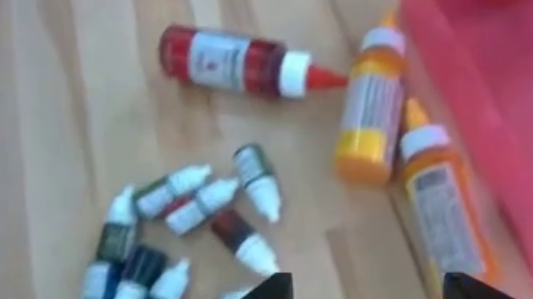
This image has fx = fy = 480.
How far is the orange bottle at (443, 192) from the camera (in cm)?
25.2
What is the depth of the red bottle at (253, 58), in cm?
28.8
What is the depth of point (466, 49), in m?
0.32
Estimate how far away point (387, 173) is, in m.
0.27
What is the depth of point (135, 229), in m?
0.28
